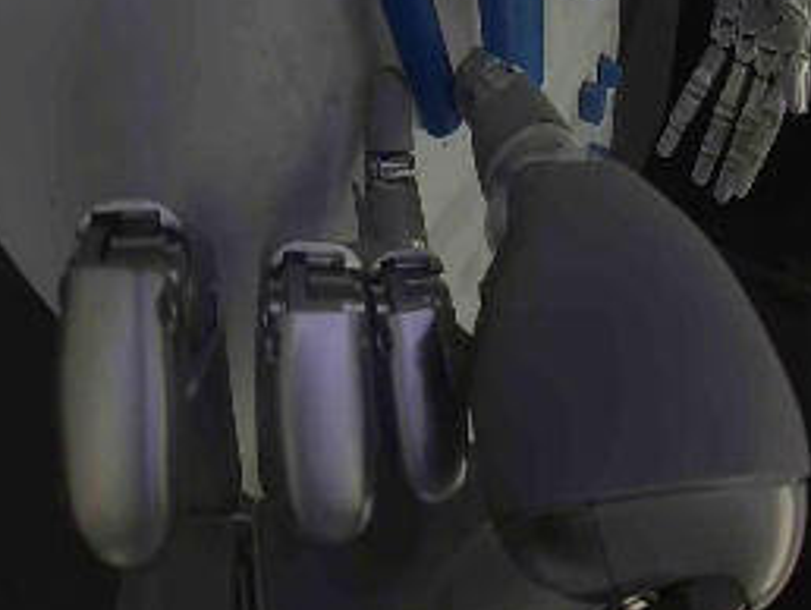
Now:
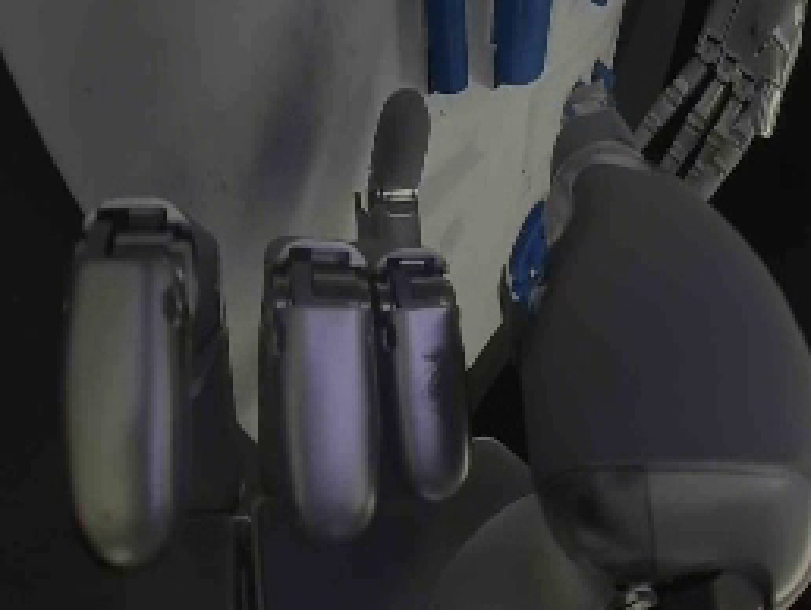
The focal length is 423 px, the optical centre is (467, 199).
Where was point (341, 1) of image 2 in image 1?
[311, 49]
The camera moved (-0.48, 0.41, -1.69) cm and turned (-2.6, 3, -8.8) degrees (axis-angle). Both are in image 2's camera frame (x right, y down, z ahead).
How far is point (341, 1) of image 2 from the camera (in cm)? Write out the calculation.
Same point in image 1: (311, 49)
Lens distortion: too large to triangulate
Depth ≈ 13.9 cm
